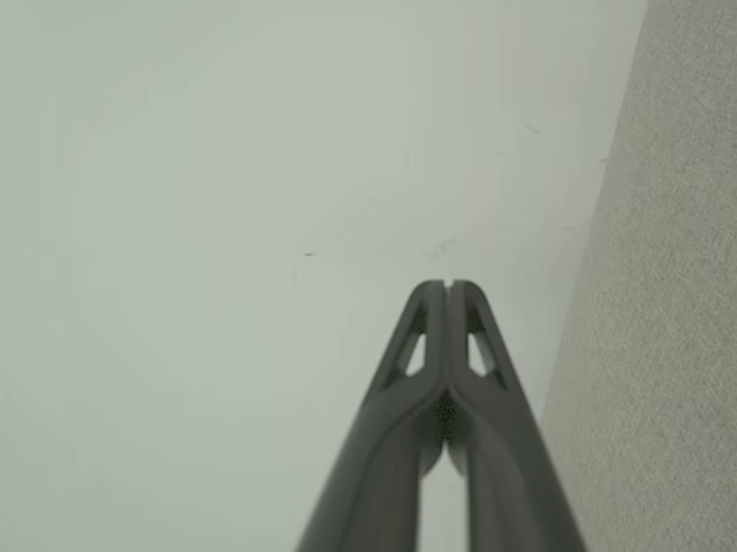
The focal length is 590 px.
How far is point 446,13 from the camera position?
0.467 metres

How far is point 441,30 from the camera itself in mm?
473

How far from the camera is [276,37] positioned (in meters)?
0.487

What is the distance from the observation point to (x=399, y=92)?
0.497m

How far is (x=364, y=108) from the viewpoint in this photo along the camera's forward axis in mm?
507
